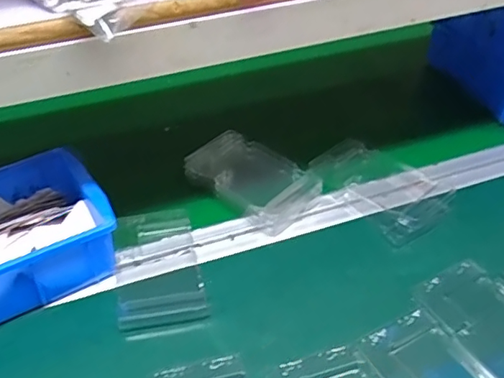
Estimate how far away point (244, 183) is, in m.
0.54
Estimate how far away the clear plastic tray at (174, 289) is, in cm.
47.7
